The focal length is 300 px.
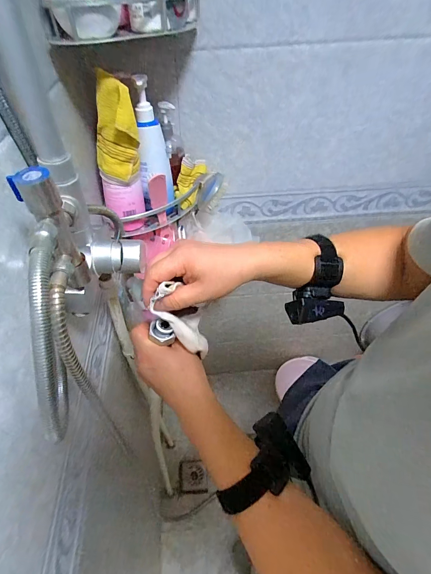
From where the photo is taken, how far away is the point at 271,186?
28.60 inches

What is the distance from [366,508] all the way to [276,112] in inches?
24.36

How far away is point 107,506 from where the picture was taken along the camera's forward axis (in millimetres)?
964

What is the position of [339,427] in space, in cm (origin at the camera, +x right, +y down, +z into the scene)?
(13.2, 15.2, 32.9)

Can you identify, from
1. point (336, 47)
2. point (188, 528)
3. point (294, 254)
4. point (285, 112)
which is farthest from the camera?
point (188, 528)

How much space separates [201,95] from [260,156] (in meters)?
0.179

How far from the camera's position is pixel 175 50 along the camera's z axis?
47.2 cm

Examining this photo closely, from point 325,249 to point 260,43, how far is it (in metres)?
0.365

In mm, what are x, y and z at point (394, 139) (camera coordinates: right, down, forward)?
(377, -313, 659)

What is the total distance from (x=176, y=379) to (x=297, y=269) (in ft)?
0.618

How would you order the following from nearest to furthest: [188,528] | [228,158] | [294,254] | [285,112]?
1. [294,254]
2. [285,112]
3. [228,158]
4. [188,528]

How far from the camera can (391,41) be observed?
487 mm

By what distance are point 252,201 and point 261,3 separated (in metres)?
0.377

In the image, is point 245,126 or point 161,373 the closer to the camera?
point 161,373

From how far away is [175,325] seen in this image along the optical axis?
1.117 ft

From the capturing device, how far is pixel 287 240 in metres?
0.862

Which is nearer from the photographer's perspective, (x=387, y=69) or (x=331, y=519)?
(x=331, y=519)

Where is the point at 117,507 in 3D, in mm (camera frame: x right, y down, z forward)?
(-337, 747, 977)

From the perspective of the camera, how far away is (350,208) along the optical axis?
0.804 metres

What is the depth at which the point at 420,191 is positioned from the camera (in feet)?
2.580

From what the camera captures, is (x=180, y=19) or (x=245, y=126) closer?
(x=180, y=19)

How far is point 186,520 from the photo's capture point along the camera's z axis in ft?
3.380

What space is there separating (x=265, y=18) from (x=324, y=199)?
1.396 feet
